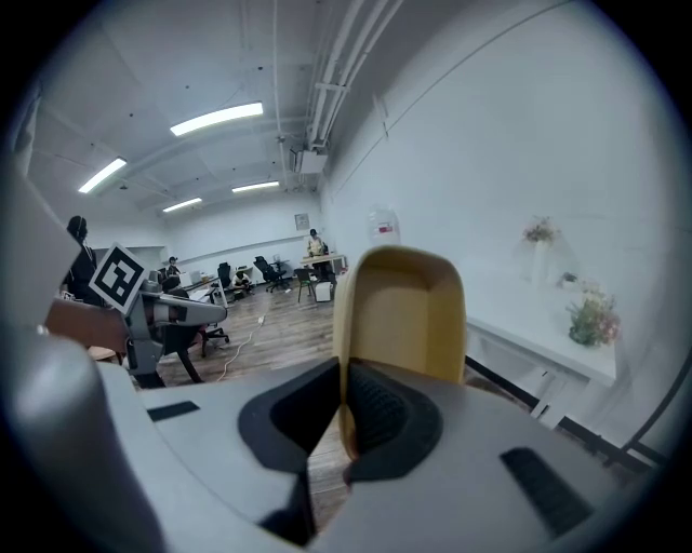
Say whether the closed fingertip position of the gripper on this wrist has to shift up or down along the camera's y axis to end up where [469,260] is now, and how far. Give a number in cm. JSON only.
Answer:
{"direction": "up", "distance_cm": 17.7}

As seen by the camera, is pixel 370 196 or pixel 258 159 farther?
pixel 258 159

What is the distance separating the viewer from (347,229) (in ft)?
10.260

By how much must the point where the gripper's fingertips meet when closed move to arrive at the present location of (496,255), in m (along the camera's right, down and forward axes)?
(0.851, -0.193, 0.658)

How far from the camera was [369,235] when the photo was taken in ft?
5.729

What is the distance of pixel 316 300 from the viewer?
3.066 metres

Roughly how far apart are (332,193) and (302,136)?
1.432 m

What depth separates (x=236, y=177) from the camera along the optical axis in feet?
11.031

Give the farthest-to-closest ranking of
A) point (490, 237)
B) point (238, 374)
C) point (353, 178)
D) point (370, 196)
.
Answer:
point (353, 178) > point (370, 196) > point (238, 374) > point (490, 237)

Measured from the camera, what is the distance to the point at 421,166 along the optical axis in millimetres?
1133

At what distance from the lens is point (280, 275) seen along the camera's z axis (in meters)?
4.395

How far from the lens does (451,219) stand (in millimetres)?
1020

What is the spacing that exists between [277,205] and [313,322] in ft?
14.262

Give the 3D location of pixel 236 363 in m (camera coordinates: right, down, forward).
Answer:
(-1.232, 0.897, 1.406)

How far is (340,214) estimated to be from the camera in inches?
134.14

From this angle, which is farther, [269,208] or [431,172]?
[269,208]

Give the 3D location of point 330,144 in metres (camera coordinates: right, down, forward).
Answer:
(-0.473, -2.920, 2.914)

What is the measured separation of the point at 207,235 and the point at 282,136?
14.294ft

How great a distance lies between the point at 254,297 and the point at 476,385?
447.0 centimetres

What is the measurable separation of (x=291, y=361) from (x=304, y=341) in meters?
0.336

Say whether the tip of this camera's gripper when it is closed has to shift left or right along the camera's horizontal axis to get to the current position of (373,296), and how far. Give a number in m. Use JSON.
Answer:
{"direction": "right", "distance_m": 0.025}

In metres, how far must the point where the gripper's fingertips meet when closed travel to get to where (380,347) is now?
0.042

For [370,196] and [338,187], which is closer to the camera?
[370,196]

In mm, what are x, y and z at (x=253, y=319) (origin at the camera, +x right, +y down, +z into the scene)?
(-1688, 685, 2504)

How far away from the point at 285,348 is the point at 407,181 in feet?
6.906

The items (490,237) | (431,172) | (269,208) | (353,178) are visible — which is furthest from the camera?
(269,208)

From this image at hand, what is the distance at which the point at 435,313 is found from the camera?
0.146 metres
